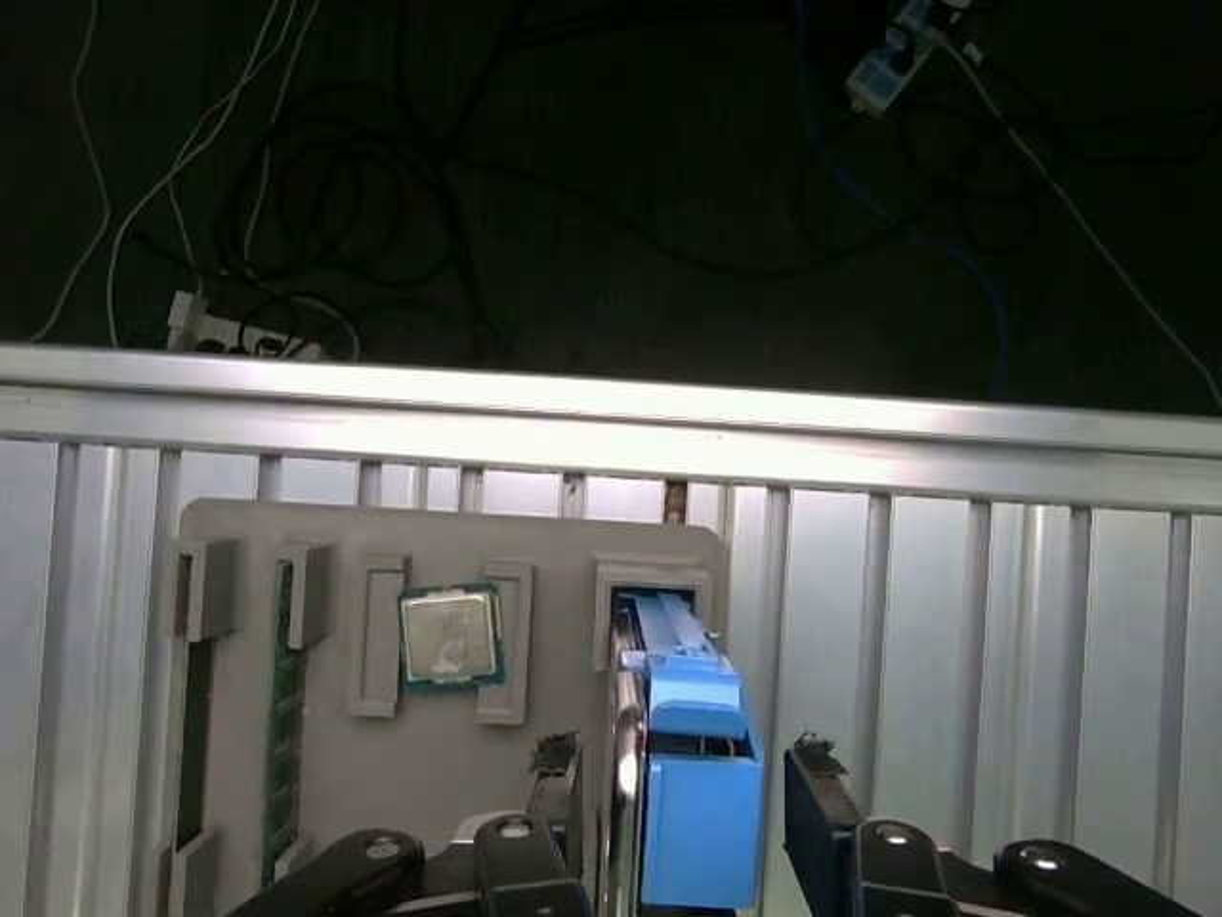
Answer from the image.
In the camera's view, which way would the square CPU seen at (449,637) need to slide to line up with the disk seen at (688,841): left or right?
Answer:
right
Rebuilding this photo as paper cutout layers, should the disk seen at (688,841) be placed in front of the square CPU seen at (449,637)?
Answer:
yes
The matte grey tray seen at (251,545) would fall on which page of a book spread, left or right, if the image is printed as-is?
Answer:
left
To slide the matte grey tray seen at (251,545) toward the centre of the photo, which side of it should you push on, left or right?
Answer:
left
Rotate this picture by 180°. Which side is the disk seen at (688,841) on relative to the square CPU seen at (449,637), left or right?
Answer:
left
